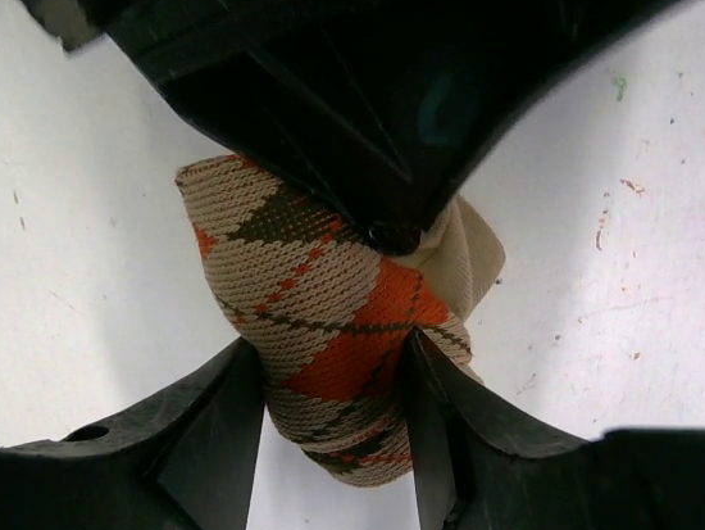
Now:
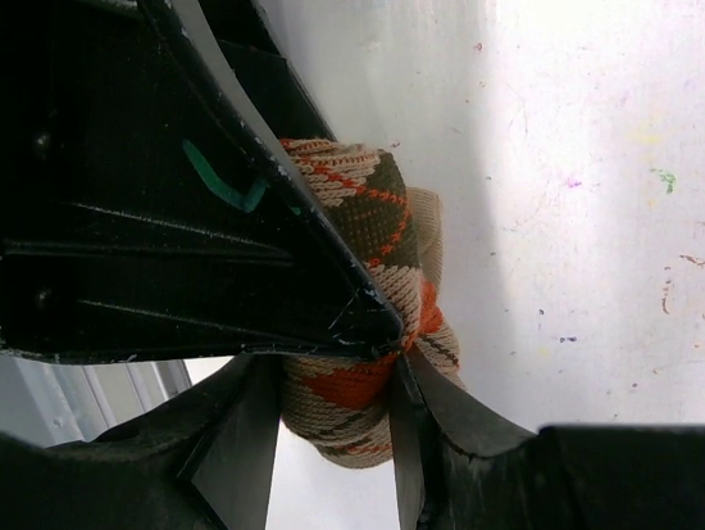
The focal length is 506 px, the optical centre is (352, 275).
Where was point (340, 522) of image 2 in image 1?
out of view
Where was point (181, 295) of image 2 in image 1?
moved
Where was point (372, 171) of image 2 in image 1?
moved
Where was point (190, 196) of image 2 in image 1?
moved
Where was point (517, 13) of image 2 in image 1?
out of view
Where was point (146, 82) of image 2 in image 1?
moved
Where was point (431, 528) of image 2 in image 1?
on the gripper
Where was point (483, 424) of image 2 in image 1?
on the gripper
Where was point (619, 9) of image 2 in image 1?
out of view
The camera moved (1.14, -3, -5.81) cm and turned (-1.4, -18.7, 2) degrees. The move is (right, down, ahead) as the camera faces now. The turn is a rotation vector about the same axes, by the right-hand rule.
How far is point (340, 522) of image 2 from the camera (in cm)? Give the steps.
Same point in image 1: out of view, so can't triangulate
Depth ≈ 27.2 cm
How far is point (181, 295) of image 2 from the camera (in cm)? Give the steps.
Same point in image 1: it moved, so can't triangulate
Depth ≈ 10.1 cm
